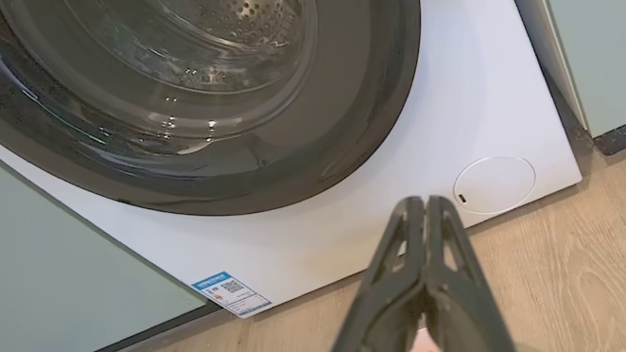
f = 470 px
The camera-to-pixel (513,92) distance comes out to 19.8 inches.
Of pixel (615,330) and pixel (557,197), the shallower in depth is pixel (615,330).
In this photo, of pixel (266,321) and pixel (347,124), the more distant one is pixel (266,321).
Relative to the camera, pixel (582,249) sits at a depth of 22.0 inches.
